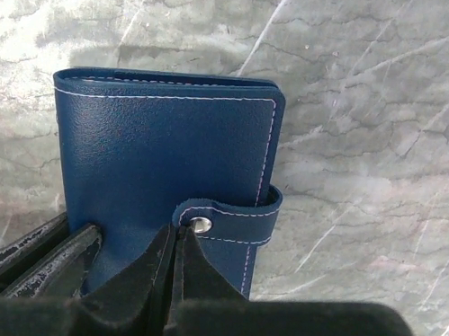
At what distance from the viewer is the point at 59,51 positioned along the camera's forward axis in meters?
0.129

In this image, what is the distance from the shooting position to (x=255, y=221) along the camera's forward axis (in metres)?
0.149

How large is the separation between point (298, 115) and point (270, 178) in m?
0.026

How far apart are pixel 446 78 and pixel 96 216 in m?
0.139

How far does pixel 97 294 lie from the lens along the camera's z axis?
0.078 m

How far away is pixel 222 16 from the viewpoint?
129 millimetres

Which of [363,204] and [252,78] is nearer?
[252,78]

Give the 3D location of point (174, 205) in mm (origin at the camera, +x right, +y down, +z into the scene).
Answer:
(-20, 14, 149)

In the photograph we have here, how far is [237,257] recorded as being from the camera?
161mm

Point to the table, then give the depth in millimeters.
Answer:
[389,105], 151 millimeters

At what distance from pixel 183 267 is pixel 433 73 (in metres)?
0.114

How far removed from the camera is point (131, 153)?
5.34 inches

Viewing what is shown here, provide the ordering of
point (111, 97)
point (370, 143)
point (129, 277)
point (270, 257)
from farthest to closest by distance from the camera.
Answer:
point (270, 257) → point (370, 143) → point (111, 97) → point (129, 277)

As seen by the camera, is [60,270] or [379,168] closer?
[60,270]

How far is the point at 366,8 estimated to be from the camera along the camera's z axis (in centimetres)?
13.3

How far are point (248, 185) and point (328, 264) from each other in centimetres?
7.1

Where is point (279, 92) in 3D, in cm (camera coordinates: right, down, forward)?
(1.8, -2.5, 13.3)

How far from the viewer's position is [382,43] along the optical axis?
0.139 meters
